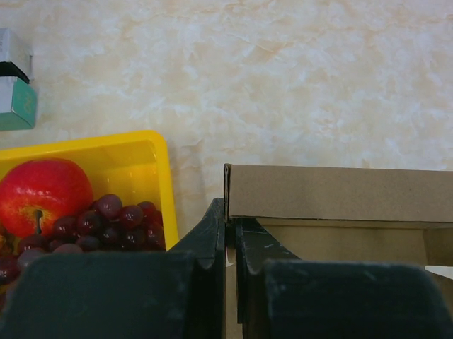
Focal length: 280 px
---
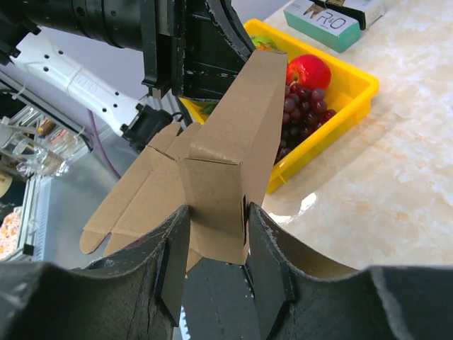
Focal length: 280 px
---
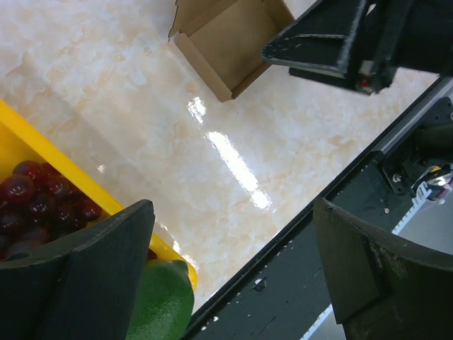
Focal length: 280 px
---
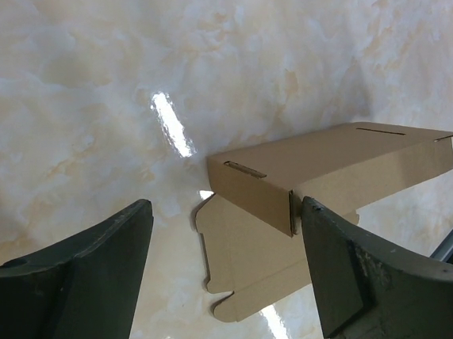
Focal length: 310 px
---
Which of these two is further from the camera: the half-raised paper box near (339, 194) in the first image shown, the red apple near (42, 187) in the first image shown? red apple
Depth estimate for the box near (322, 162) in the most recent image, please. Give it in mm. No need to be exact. 179
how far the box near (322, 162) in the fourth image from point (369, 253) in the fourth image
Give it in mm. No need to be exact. 103
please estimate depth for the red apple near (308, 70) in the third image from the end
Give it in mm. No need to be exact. 444
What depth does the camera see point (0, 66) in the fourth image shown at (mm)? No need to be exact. 151
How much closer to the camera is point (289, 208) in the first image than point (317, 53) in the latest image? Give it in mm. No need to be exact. 153
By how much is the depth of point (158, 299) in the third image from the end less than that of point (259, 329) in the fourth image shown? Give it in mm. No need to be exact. 185
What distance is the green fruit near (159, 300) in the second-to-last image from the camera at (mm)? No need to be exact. 194
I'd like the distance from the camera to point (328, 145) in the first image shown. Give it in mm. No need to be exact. 353
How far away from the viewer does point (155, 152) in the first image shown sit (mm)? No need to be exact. 268
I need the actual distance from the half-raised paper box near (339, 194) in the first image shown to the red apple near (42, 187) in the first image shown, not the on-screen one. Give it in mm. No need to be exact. 235
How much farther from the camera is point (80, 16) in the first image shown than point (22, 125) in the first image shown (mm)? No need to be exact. 62
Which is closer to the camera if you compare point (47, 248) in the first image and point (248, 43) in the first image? point (47, 248) in the first image
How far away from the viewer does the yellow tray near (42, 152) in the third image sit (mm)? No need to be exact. 204
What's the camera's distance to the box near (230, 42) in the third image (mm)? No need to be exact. 325
